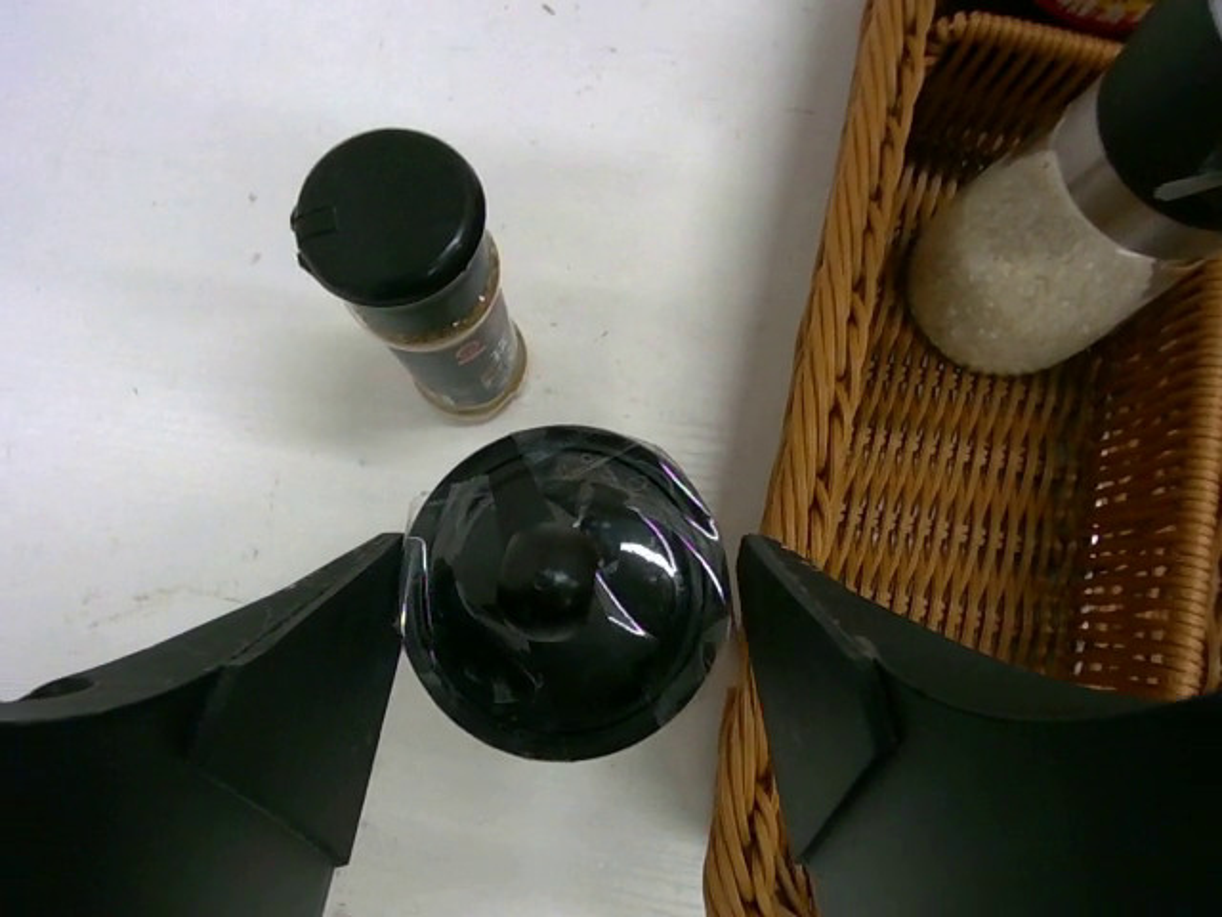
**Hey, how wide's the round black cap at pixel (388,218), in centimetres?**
4.0

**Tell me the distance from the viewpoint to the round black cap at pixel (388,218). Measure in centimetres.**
15.6

